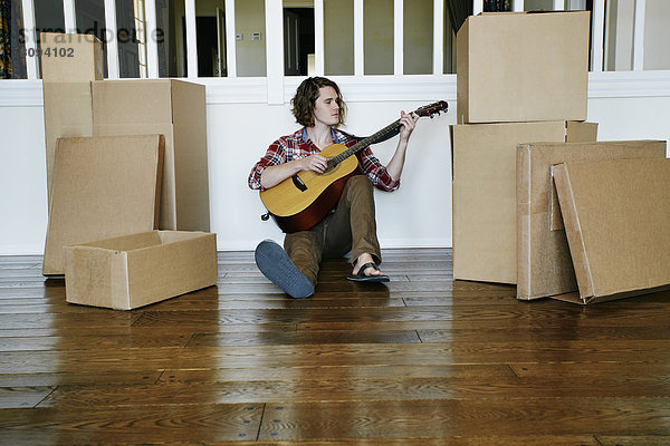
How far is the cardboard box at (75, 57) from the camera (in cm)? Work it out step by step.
Edge pixels: (40, 57), (102, 57)
Real span: about 23.5 cm
Apparent span = 102 - 40 = 62 px
Focal length: about 600 px
Depth = focal length * real span / apparent span = 600 * 23.5 / 62 = 227.4 cm
